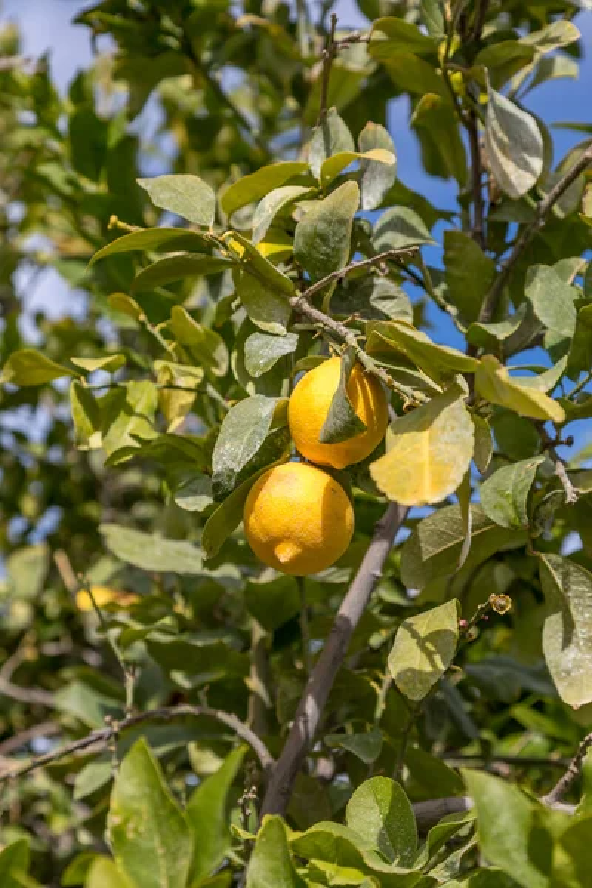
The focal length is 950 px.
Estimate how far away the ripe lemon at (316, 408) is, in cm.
63.3
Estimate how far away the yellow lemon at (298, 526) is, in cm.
63.9
